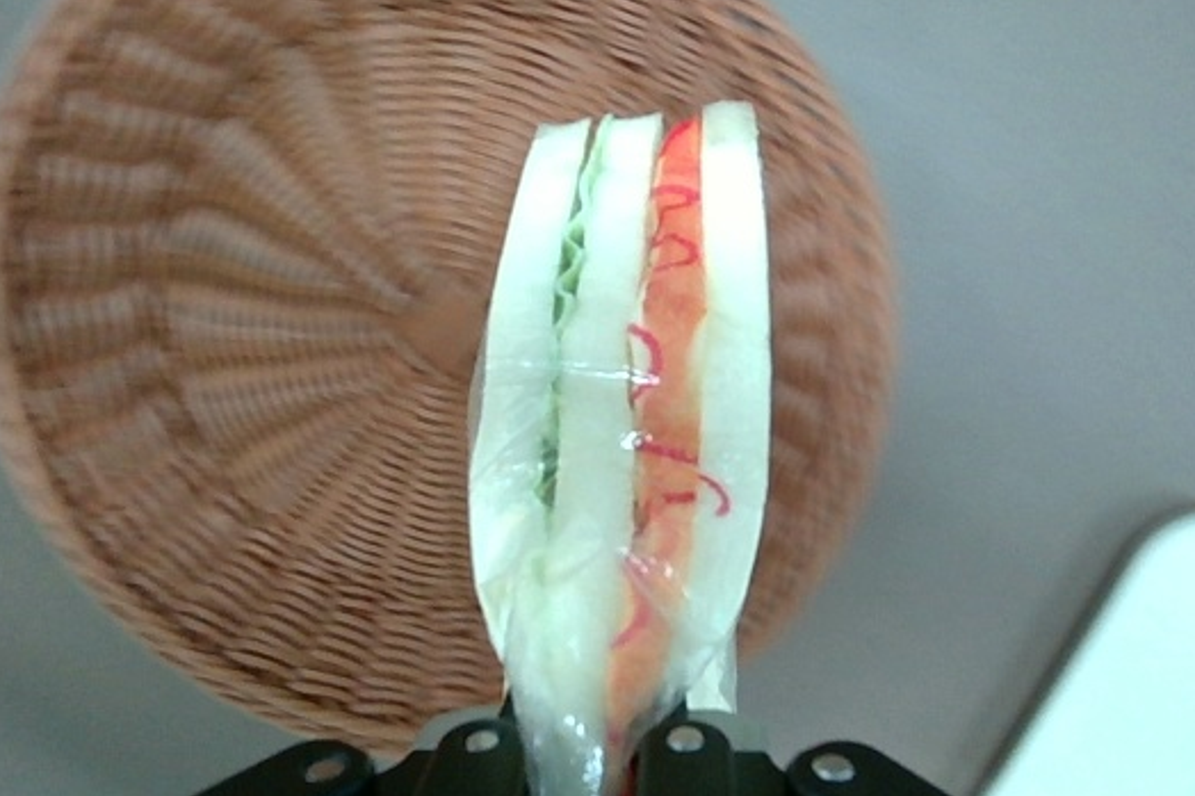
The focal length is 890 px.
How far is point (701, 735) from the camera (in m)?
0.12
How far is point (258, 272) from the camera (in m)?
0.32
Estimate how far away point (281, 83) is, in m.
0.30
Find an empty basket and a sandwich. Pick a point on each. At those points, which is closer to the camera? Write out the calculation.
Empty basket: pixel (238, 329), depth ≈ 32.0 cm
Sandwich: pixel (626, 423), depth ≈ 15.1 cm
Depths: 15.1 < 32.0
Answer: sandwich
